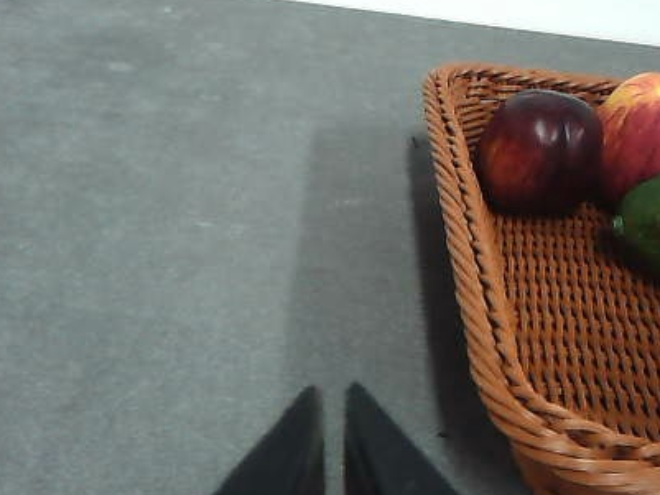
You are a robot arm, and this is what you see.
Which of these is closer to the viewer: the spot at pixel [68, 265] or the spot at pixel [374, 37]? Answer: the spot at pixel [68, 265]
How far does the spot at pixel [27, 15] lie from the point of view of this shot? Answer: about 59.4cm
What's the extra depth of the spot at pixel [435, 63] beyond the dark purple fruit at [540, 150]? Answer: about 24.6cm
Which of these two is further from the camera: the spot at pixel [646, 321], the spot at pixel [415, 25]? Answer: the spot at pixel [415, 25]
what is distance of the spot at pixel [48, 17] to the camera Answer: about 59.6cm
Please estimate how far the dark purple fruit at [540, 150] lies from the spot at pixel [68, 265]. Answer: about 22.8cm
Next, the distance between the spot at pixel [27, 15] and the spot at pixel [374, 37]. Answer: about 28.4cm
